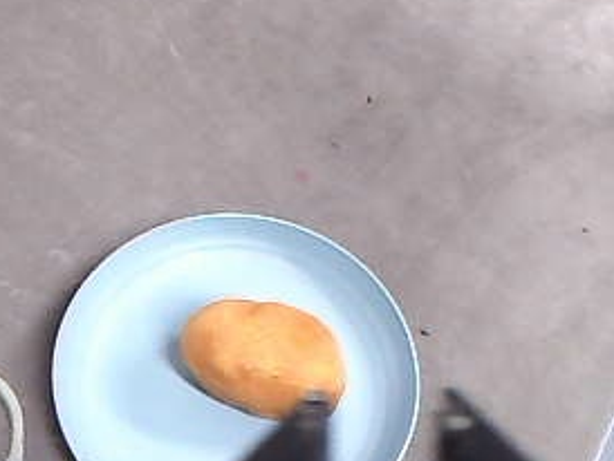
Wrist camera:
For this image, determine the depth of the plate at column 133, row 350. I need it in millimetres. In camera coordinates, the plate at column 133, row 350 has a depth of 571mm.
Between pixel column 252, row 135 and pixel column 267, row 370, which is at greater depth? Measured from the camera, the farther of pixel column 252, row 135 and pixel column 267, row 370 is pixel column 252, row 135.
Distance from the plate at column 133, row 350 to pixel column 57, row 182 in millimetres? The vector from pixel column 57, row 182 to the plate at column 133, row 350 has a length of 124mm.
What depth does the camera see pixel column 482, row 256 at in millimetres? Pixel column 482, row 256 appears at a camera distance of 656mm.
